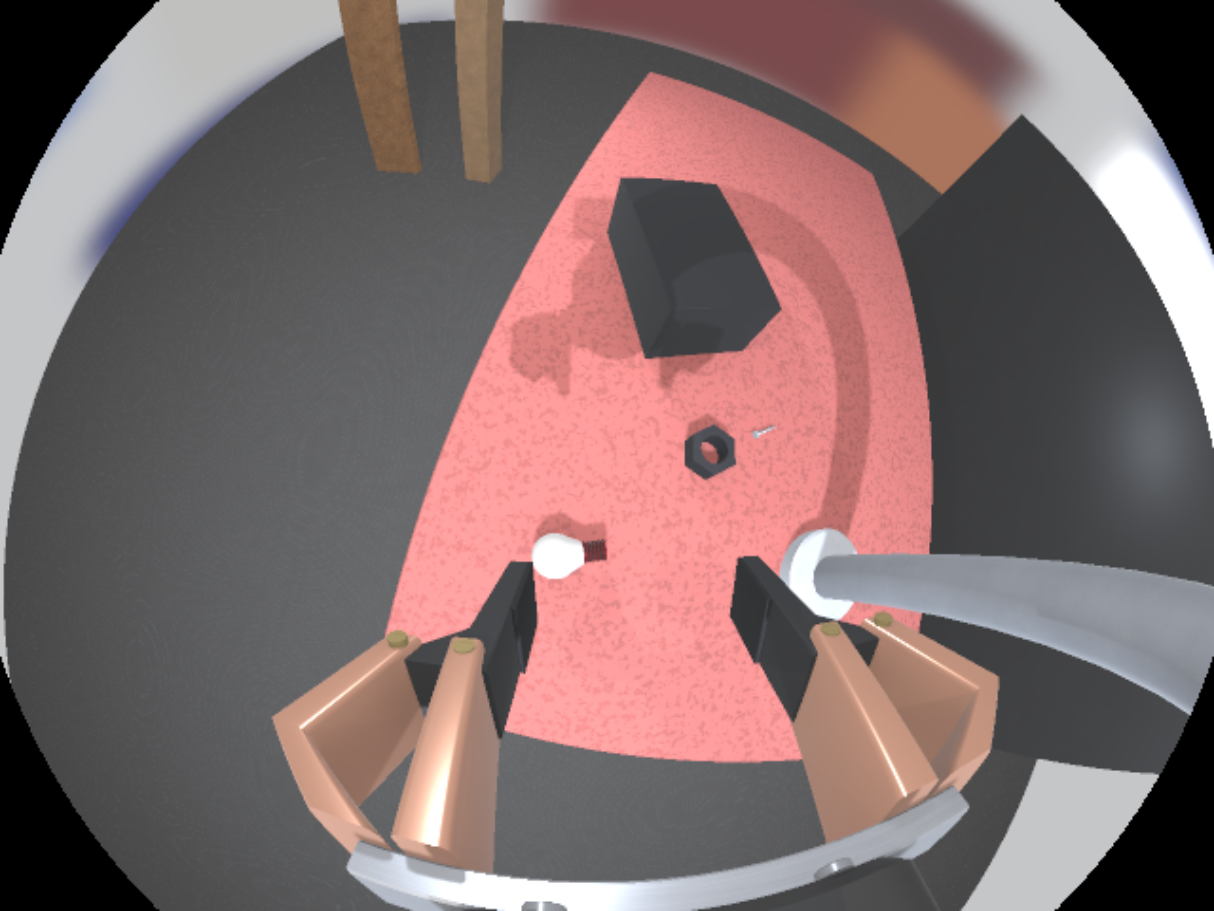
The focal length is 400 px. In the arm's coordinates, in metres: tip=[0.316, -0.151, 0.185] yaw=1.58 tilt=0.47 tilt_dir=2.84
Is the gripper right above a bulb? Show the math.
Bulb: at (564, 555)
Where the gripper would land: (577, 571)
Error right in the image ≈ -0.012 m
Error up in the image ≈ 0.012 m
Image right, in the arm's axes = (cos(yaw), sin(yaw)) = (cos(1.58), sin(1.58)) = (-0.009, 1.000)
Image up, in the arm's axes = (-sin(yaw), cos(yaw)) = (-1.000, -0.009)
Move = error right × image right + error up × image up = -0.012 × (-0.009, 1.000) + 0.012 × (-1.000, -0.009) = (-0.012, -0.012) m
New position = tip + move = (0.316, -0.151) + (-0.012, -0.012) = (0.304, -0.163) m
Length of the move = √((-0.012)² + (-0.012)²) = 0.017 m
Lined up (within 0.02 m)? 0.017 < 0.02, so yes
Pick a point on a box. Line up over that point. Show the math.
Box: at (687, 268)
Where the gripper would land: (577, 571)
Error right in the image ≈ 0.077 m
Error up in the image ≈ 0.230 m
Image right, in the arm's axes = (cos(yaw), sin(yaw)) = (cos(1.58), sin(1.58)) = (-0.009, 1.000)
Image up, in the arm's axes = (-sin(yaw), cos(yaw)) = (-1.000, -0.009)
Move = error right × image right + error up × image up = 0.077 × (-0.009, 1.000) + 0.230 × (-1.000, -0.009) = (-0.231, 0.075) m
New position = tip + move = (0.316, -0.151) + (-0.231, 0.075) = (0.085, -0.076) m
Length of the move = √((-0.231)² + 0.075²) = 0.243 m
Lined up before the move (within 0.02 m)? 0.243 ≥ 0.02, so no
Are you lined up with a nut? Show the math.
Nut: at (717, 443)
Where the gripper would land: (577, 571)
Error right in the image ≈ 0.119 m
Error up in the image ≈ 0.105 m
Image right, in the arm's axes = (cos(yaw), sin(yaw)) = (cos(1.58), sin(1.58)) = (-0.009, 1.000)
Image up, in the arm's axes = (-sin(yaw), cos(yaw)) = (-1.000, -0.009)
Move = error right × image right + error up × image up = 0.119 × (-0.009, 1.000) + 0.105 × (-1.000, -0.009) = (-0.106, 0.118) m
New position = tip + move = (0.316, -0.151) + (-0.106, 0.118) = (0.210, -0.033) m
Length of the move = √((-0.106)² + 0.118²) = 0.159 m
Lined up (within 0.02 m)? 0.159 ≥ 0.02, so no
